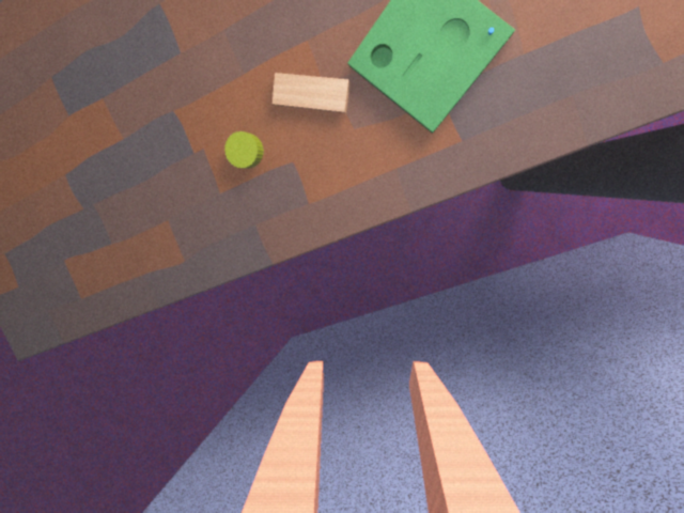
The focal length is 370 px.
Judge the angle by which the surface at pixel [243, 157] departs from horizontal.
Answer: approximately 0 deg
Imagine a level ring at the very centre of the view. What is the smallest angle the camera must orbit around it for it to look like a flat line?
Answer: approximately 74 deg
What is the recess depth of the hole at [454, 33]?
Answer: approximately 0.4 centimeters
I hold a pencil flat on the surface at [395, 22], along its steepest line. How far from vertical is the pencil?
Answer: approximately 90 deg
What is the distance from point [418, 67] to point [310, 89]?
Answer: approximately 11.7 centimeters
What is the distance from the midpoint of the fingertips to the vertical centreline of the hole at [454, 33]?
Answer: approximately 21.3 centimeters
